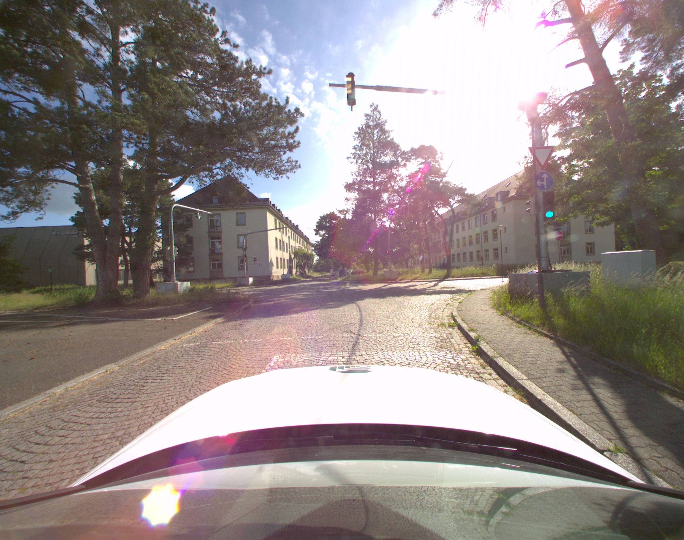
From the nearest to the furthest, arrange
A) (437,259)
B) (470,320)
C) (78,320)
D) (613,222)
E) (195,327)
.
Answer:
(470,320) → (195,327) → (78,320) → (613,222) → (437,259)

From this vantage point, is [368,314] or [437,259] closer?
[368,314]

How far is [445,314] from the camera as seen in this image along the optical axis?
8144 mm

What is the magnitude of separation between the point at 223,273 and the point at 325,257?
17.5 meters

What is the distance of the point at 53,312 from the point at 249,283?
20.2 meters

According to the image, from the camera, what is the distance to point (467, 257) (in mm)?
57987

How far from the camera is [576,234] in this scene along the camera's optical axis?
41.8 m

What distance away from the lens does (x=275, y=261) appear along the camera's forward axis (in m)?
44.7

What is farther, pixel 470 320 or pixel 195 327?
pixel 195 327

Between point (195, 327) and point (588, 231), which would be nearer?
point (195, 327)

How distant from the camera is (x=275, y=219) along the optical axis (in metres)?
46.0

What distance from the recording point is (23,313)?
10669mm

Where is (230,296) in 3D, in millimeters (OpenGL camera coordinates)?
(-5962, -1425, -13147)

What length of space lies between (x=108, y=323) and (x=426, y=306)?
10710 millimetres

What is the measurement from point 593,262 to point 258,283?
30.8 m

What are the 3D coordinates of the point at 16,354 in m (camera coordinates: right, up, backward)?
(-6.74, -1.74, -5.22)

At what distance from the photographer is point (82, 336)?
260 inches

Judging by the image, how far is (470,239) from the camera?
5630 cm

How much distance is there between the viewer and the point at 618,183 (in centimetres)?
914

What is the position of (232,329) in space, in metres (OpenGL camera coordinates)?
(-3.19, -1.68, -7.13)

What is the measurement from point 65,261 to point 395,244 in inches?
2021

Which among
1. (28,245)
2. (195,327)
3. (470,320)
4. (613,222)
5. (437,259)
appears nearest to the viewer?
(470,320)

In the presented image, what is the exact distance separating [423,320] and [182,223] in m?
44.2
